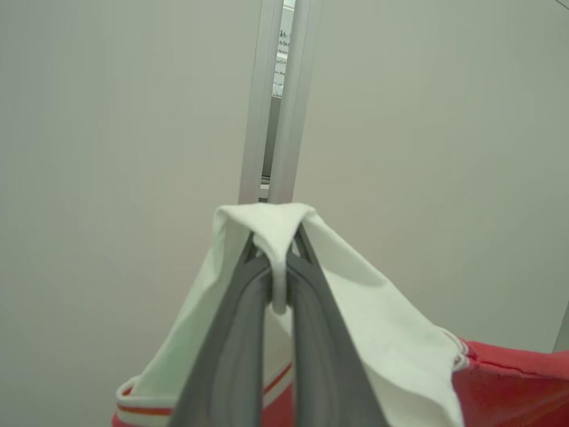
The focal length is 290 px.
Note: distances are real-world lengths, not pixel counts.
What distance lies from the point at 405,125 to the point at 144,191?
43.1cm

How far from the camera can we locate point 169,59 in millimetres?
344

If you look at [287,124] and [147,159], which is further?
[287,124]

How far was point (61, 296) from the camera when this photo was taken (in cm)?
35.5

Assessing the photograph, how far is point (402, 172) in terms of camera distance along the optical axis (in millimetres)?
519

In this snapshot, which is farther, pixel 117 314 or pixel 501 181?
pixel 501 181

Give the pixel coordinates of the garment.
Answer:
[382, 343]

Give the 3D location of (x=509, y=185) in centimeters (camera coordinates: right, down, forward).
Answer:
(49.1, -6.2, 63.9)

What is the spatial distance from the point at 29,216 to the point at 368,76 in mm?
509

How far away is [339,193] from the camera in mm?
479

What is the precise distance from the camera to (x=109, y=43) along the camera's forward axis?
1.041 ft

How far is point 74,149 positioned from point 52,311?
214 millimetres

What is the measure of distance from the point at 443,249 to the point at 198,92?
0.541 meters

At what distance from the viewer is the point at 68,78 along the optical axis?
1.015 ft

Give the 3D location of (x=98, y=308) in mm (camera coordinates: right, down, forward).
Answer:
(-251, 128, 375)

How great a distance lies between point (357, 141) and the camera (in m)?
0.471

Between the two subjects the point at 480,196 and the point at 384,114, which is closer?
the point at 384,114

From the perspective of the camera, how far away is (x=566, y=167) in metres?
0.715
